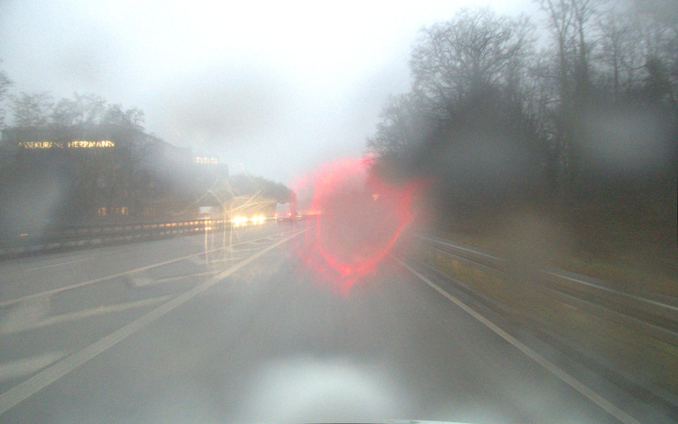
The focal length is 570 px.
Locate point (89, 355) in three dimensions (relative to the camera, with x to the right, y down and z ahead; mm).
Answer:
(-2796, 1531, 6239)

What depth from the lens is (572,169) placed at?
1752 inches

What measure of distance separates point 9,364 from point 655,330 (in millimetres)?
6364

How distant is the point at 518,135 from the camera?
4264 cm

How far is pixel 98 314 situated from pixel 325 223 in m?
18.4

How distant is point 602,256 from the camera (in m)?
18.7

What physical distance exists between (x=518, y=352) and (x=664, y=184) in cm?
1374

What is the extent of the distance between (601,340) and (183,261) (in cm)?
1423

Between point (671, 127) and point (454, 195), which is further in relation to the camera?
point (454, 195)

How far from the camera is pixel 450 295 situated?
35.2ft

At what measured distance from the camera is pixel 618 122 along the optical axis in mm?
19159

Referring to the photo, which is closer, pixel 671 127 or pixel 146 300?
pixel 146 300

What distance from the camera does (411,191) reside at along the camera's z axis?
47.8m

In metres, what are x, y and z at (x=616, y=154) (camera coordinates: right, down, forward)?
(8.78, -1.66, 18.44)

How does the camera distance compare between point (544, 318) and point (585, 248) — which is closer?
point (544, 318)

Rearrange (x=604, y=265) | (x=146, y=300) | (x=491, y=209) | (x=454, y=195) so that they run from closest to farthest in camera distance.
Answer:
(x=146, y=300), (x=604, y=265), (x=491, y=209), (x=454, y=195)

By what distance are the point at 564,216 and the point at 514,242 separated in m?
2.28

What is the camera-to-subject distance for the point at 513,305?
30.3 ft

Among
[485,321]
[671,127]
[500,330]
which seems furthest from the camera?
[671,127]

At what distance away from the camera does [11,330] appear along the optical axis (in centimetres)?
783

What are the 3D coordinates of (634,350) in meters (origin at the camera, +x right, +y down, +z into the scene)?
(3.01, 1.41, 5.92)

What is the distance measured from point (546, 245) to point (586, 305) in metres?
19.0

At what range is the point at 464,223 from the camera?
3965cm
